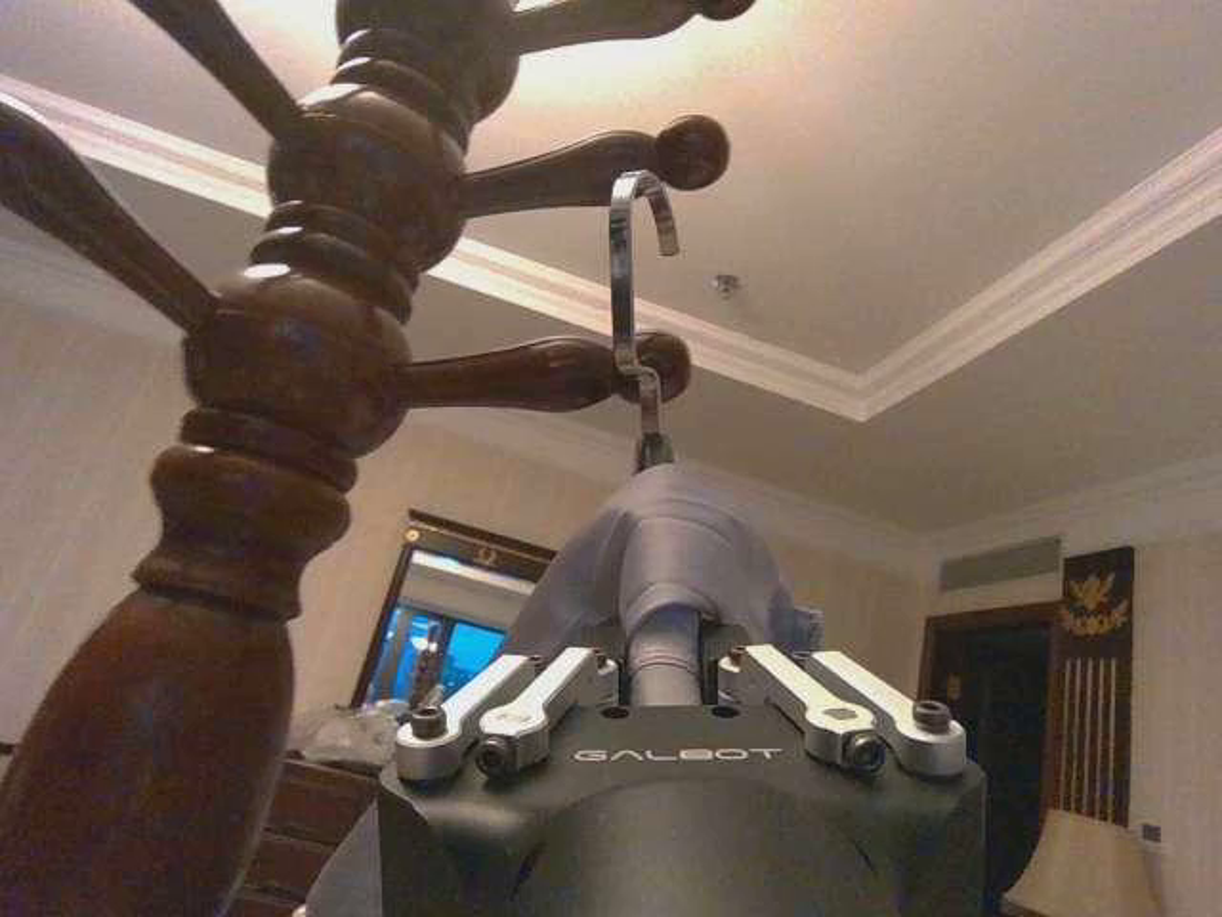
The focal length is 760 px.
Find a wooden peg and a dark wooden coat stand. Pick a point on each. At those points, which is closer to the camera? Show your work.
Wooden peg: pixel (690, 153), depth ≈ 31.2 cm
Dark wooden coat stand: pixel (142, 774), depth ≈ 23.1 cm
Comparison: 23.1 < 31.2
Answer: dark wooden coat stand
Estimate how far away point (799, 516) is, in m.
3.777
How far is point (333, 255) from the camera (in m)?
0.288
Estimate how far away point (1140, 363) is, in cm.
209.9
